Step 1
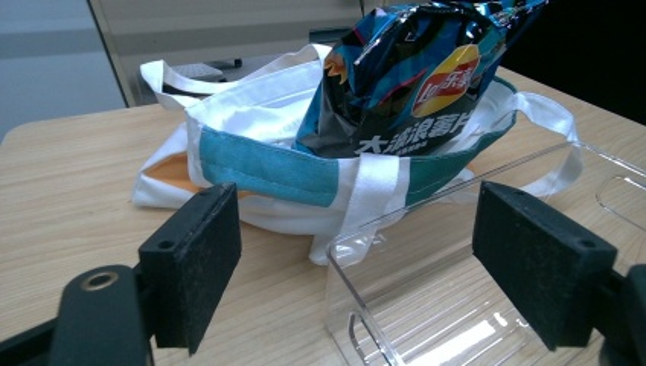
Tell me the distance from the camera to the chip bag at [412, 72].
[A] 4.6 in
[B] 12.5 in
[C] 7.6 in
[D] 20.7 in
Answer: [C] 7.6 in
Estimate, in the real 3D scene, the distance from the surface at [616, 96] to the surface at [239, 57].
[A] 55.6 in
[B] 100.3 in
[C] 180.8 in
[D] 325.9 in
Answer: [A] 55.6 in
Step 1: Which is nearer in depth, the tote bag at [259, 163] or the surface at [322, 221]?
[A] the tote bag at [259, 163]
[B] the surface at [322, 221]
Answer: [A] the tote bag at [259, 163]
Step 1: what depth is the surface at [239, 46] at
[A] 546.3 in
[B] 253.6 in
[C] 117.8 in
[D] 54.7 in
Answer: [D] 54.7 in
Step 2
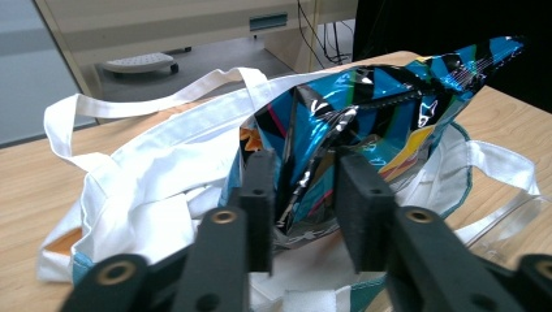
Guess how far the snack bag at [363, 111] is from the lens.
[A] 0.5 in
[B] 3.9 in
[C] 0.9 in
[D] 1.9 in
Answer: [B] 3.9 in
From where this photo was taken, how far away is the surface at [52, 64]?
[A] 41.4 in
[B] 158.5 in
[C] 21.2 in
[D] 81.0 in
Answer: [A] 41.4 in
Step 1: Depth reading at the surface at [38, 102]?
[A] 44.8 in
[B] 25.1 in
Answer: [A] 44.8 in
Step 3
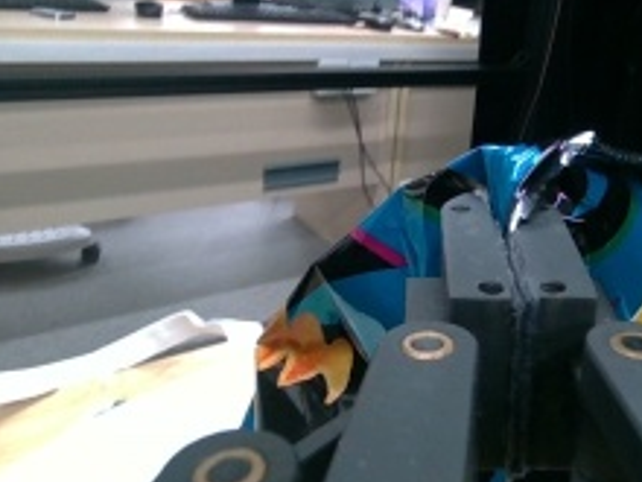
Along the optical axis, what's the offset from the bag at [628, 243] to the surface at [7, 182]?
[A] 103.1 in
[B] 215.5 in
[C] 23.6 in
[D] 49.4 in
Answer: [D] 49.4 in
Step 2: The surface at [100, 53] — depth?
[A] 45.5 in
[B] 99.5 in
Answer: [A] 45.5 in
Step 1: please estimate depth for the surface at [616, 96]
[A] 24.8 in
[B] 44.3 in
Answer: [B] 44.3 in
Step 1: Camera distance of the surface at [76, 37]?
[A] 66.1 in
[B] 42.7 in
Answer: [B] 42.7 in
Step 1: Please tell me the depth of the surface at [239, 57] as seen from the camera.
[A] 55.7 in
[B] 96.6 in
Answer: [A] 55.7 in
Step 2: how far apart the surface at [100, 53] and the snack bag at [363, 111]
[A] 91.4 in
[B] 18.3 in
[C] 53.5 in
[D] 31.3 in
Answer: [C] 53.5 in
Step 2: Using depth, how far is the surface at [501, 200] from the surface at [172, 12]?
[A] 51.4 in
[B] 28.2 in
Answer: [A] 51.4 in
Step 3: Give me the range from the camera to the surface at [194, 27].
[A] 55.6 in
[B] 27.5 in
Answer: [A] 55.6 in
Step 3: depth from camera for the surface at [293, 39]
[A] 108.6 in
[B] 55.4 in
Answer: [B] 55.4 in
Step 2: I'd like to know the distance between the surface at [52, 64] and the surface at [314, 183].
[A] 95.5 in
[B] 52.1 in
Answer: [B] 52.1 in
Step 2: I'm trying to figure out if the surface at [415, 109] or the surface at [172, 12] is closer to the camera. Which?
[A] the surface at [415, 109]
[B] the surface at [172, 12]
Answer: [A] the surface at [415, 109]
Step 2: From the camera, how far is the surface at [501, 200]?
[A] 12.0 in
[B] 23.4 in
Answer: [A] 12.0 in
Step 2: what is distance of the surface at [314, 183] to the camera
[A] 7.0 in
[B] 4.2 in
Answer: [B] 4.2 in
